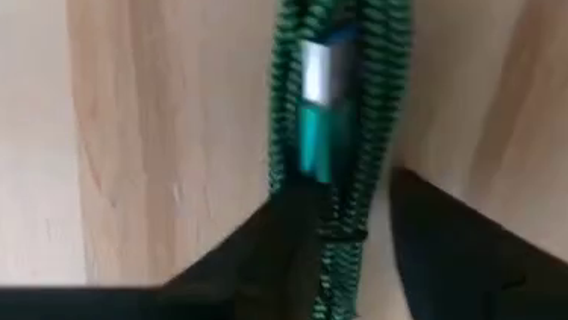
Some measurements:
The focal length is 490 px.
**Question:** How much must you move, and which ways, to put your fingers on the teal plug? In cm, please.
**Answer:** left 0.7 centimetres, up 2.4 centimetres, back 1.3 centimetres

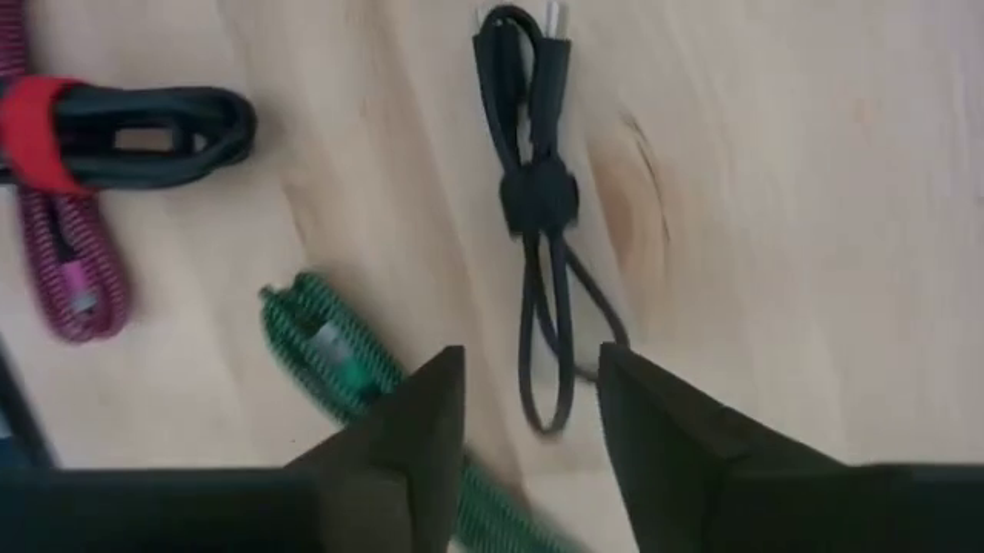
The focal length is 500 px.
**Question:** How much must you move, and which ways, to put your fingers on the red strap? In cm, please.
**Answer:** left 13.5 centimetres, up 4.4 centimetres, forward 4.3 centimetres

